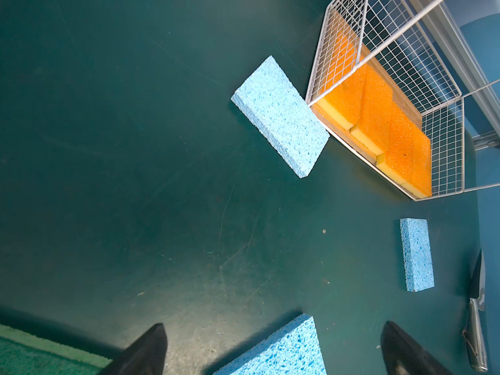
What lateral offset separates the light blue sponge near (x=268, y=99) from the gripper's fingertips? Left: 0.7 centimeters
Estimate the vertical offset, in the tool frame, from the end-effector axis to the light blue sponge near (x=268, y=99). Up: 7.5 centimeters
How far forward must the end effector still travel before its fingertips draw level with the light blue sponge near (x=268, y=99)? 19.6 centimeters
